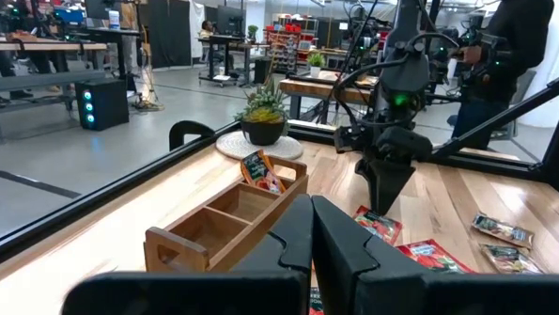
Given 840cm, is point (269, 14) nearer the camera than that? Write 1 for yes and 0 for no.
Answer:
1
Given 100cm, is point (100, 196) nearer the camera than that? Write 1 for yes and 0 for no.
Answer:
1
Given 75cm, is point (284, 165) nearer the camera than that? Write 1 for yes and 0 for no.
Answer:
1
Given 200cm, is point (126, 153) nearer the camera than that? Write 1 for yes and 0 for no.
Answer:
0
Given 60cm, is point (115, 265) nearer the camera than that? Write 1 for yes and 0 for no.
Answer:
1
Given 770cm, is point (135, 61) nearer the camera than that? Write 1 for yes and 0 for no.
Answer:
1
